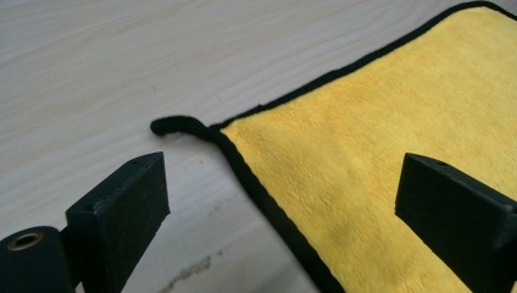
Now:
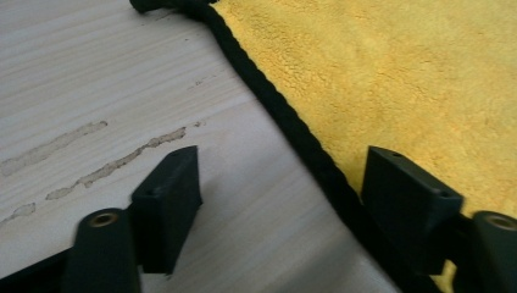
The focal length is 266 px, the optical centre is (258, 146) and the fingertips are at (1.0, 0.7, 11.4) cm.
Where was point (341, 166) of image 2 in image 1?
[348, 291]
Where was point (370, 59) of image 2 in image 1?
[359, 179]
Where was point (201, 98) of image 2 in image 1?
[221, 224]
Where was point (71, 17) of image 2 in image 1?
[95, 139]
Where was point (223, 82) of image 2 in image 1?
[239, 206]
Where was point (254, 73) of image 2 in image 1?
[266, 199]
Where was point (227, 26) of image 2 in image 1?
[238, 151]
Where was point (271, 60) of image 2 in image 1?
[279, 184]
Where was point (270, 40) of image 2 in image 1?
[276, 164]
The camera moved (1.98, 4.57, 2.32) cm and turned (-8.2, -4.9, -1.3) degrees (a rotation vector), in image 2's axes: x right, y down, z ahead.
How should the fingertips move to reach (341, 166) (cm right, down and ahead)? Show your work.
In image 1: (348, 291)
Lens distortion: small
With the camera's turn undone = (348, 291) rotated by (8.2, 4.9, 1.3) degrees = (364, 251)
Parallax in y = 251 - 166 = 85 px
Pixels from centre = 251 - 146 = 105 px
Depth = (focal length × move down - pixels from centre × move ahead) / parallax = (266 × 4.57 - 105 × 2.32) / 85 = (1215.62 - 243.6) / 85 = 972.02 / 85 = 11.4 cm
Right of the camera = (x - centre x) × depth / focal length = (341 - 258) × 11.4 / 266 = 3.6 cm
Down from the camera = (y - centre y) × depth / focal length = (166 - 146) × 11.4 / 266 = 0.9 cm
Offset = (right, down, depth) - fingertips = (3.6, 0.9, 11.4) - (1.0, 0.7, 11.4) = (2.6, 0.2, 0.0) cm
Between the fingers? maybe
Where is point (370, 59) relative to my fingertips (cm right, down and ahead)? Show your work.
In image 1: (359, 179)
Lens distortion: small
With the camera's turn undone = (359, 179) rotated by (8.2, 4.9, 1.3) degrees = (385, 144)
Parallax in y = 144 - 59 = 85 px
Pixels from centre = 144 - 146 = -2 px
Depth = (focal length × move down - pixels from centre × move ahead) / parallax = (266 × 4.57 - (-2) × 2.32) / 85 = (1215.62 - (-4.64)) / 85 = 1220.26 / 85 = 14.4 cm
Right of the camera = (x - centre x) × depth / focal length = (370 - 258) × 14.4 / 266 = 6.1 cm
Down from the camera = (y - centre y) × depth / focal length = (59 - 146) × 14.4 / 266 = -4.7 cm
Offset = (right, down, depth) - fingertips = (6.1, -4.7, 14.4) - (1.0, 0.7, 11.4) = (5.1, -5.4, 3.0) cm
Between the fingers? no
